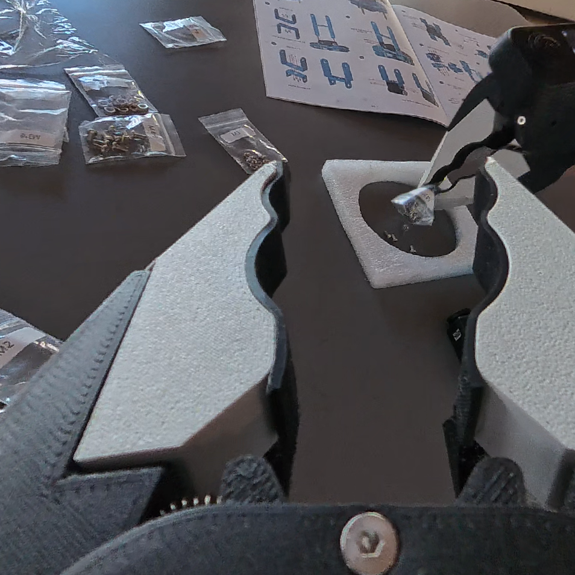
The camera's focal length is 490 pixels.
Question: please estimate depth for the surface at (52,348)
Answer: Roughly 26.4 centimetres.

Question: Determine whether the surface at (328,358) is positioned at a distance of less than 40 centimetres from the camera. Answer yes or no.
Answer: Yes.

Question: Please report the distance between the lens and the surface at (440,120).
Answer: Roughly 47.2 centimetres.

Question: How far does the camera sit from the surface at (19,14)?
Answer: Roughly 38.5 centimetres.

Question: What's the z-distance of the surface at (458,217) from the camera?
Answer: Roughly 38.7 centimetres.

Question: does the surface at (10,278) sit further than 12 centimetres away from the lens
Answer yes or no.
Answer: Yes.

